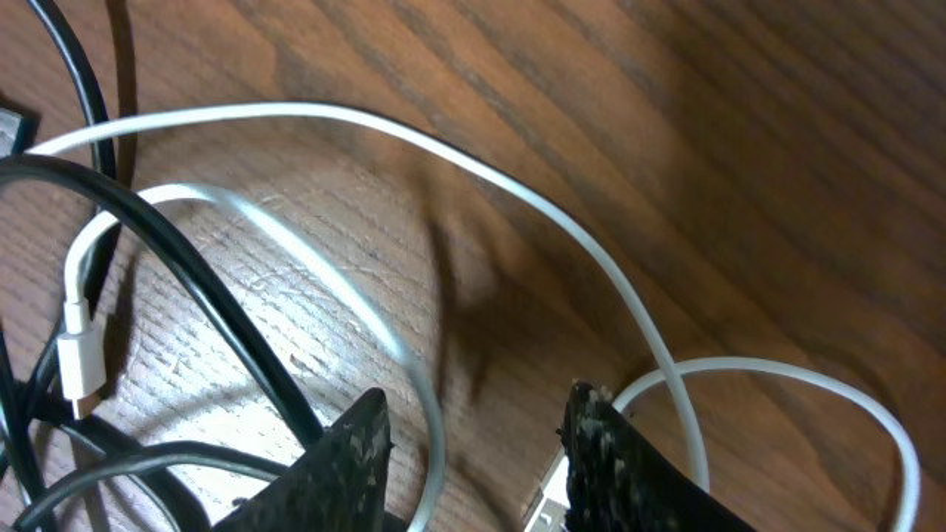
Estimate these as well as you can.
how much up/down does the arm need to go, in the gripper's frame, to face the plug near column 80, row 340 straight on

The plug near column 80, row 340 is 5 mm up.

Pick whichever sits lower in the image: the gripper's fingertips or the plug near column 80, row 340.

In the image, the gripper's fingertips appear lower than the plug near column 80, row 340.

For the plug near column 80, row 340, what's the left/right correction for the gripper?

That's 96 mm to the left.

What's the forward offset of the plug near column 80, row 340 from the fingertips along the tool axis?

About 27 mm, forward only.

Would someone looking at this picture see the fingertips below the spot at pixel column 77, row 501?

No.

